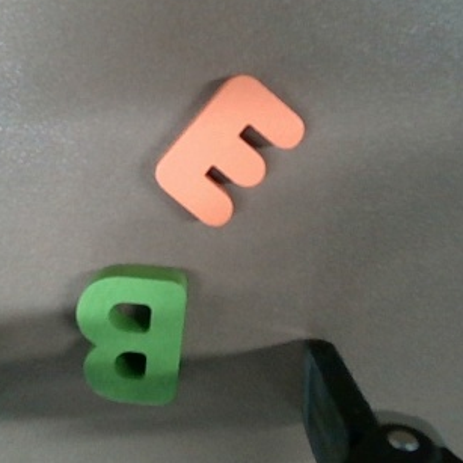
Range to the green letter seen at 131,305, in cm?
Approx. 14.5cm.
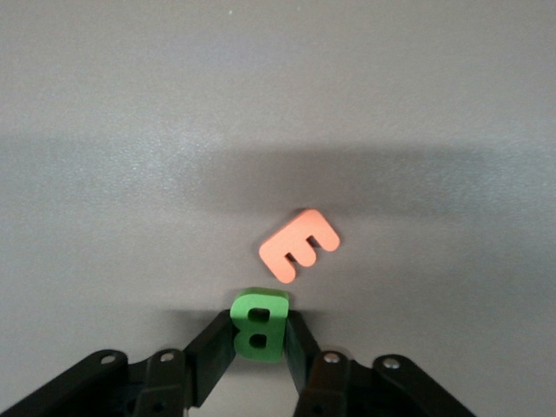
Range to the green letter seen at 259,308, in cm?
Approx. 15.5cm.
